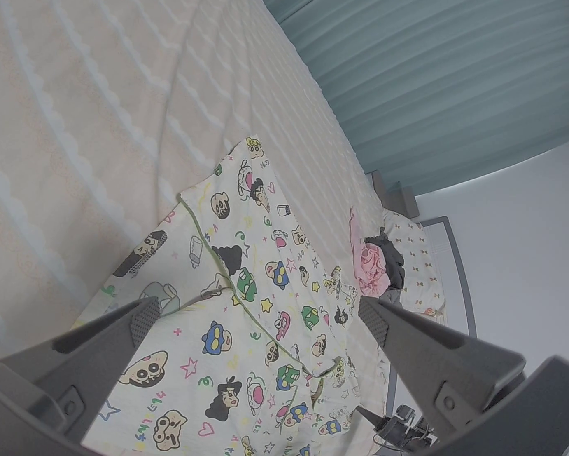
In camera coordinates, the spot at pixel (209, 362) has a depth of 23 centimetres.
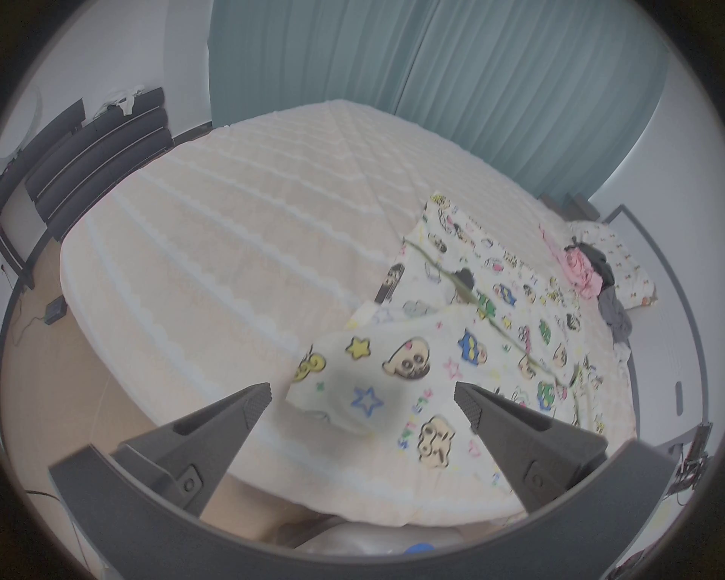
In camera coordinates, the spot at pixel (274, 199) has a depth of 27 centimetres.
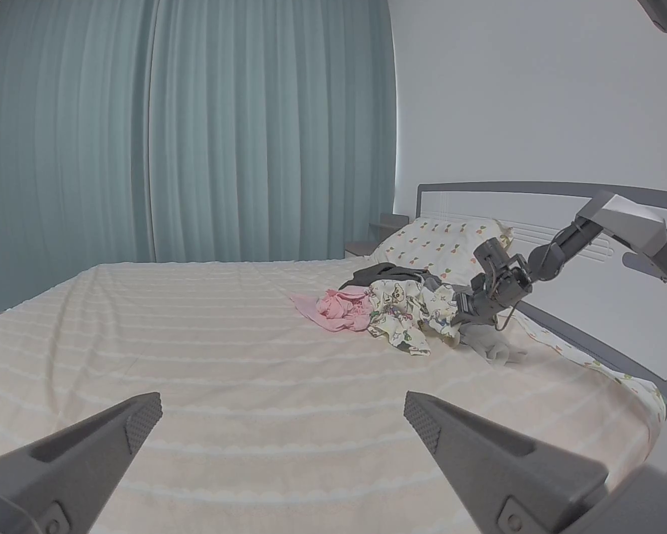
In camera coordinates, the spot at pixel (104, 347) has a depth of 47 centimetres.
